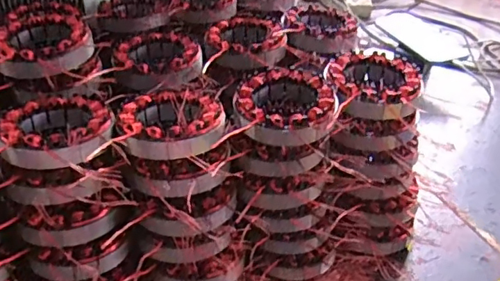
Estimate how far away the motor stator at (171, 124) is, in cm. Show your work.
Endpoints: (117, 124), (225, 115)
True span ≈ 9.0 cm
Span in the image = √((225 − 117)² + (124 − 115)²) = 108 px
Focal length ≈ 530 px
Distance from the camera = focal length × true span / span in the image = 530 × 9.0 / 108 = 44.2 cm
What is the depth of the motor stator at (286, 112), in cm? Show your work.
Endpoints: (232, 104), (339, 104)
True span ≈ 9.2 cm
Span in the image = 339 − 232 = 107 px
Distance from the camera = focal length × true span / span in the image = 530 × 9.2 / 107 = 45.6 cm
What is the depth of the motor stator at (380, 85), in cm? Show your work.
Endpoints: (327, 77), (421, 77)
True span ≈ 8.6 cm
Span in the image = 421 − 327 = 94 px
Distance from the camera = focal length × true span / span in the image = 530 × 8.6 / 94 = 48.5 cm
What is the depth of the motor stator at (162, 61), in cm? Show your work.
Endpoints: (112, 65), (202, 52)
True span ≈ 9.1 cm
Span in the image = √((202 − 112)² + (65 − 52)²) = 91 px
Distance from the camera = focal length × true span / span in the image = 530 × 9.1 / 91 = 53.0 cm
